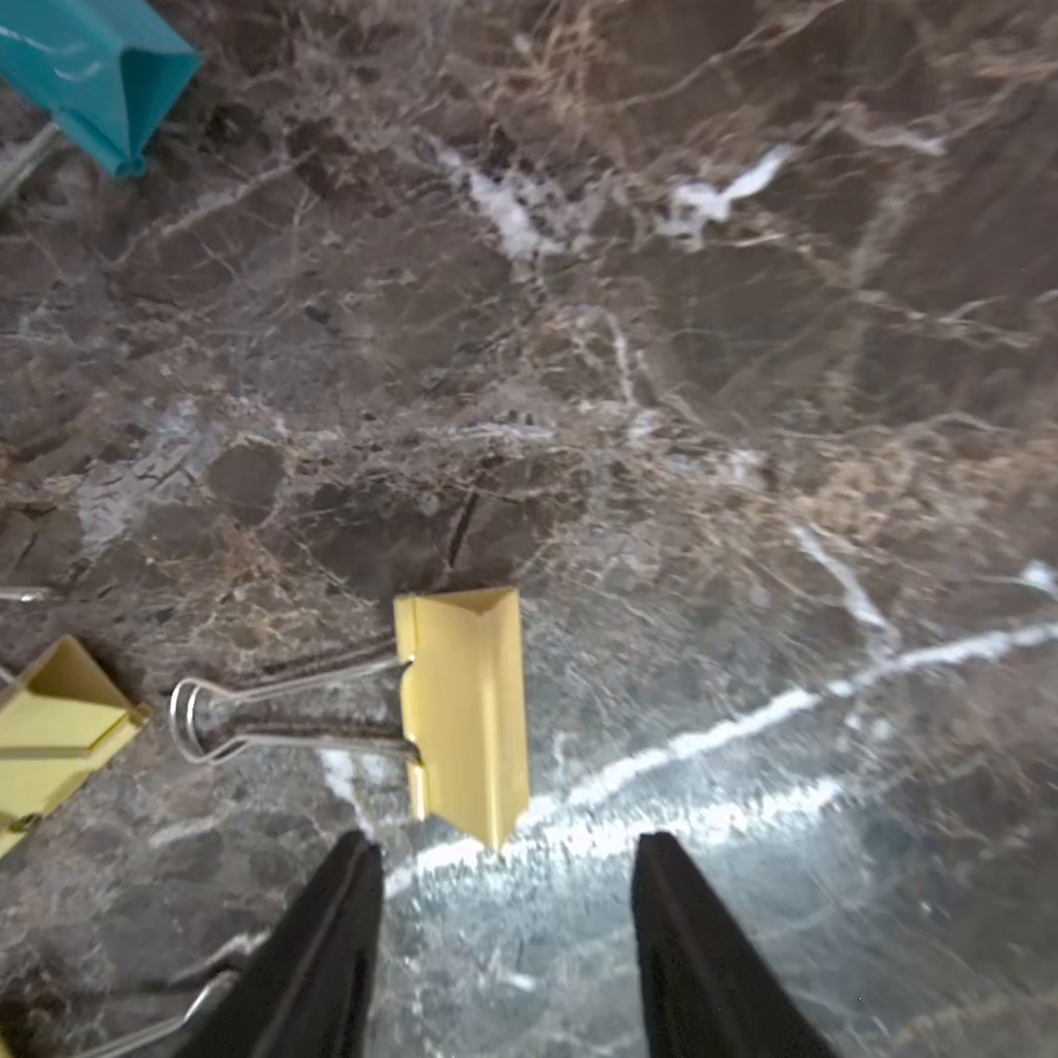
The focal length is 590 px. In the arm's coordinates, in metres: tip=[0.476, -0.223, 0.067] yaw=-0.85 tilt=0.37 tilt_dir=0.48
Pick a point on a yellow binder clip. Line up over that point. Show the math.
Yellow binder clip: pixel (459, 743)
Spot straight below the gripper: (495, 761)
Gap right in the picture ~ -0.008 m
Gap up in the picture ~ 0.002 m
Picture right, in the arm's axes = (cos(yaw), sin(yaw)) = (cos(-0.85), sin(-0.85)) = (0.660, -0.751)
Picture up, in the arm's axes = (-sin(yaw), cos(yaw)) = (0.751, 0.660)
Move = gap right * picture right + gap up * picture up = -0.008 * (0.660, -0.751) + 0.002 * (0.751, 0.660) = (-0.004, 0.007) m
New position = tip + move = (0.476, -0.223) + (-0.004, 0.007) = (0.472, -0.216) m
Distance to move = sqrt((-0.004)**2 + 0.007**2) = 0.008 m
Already lined up (within 0.02 m)? 0.008 < 0.02, so yes
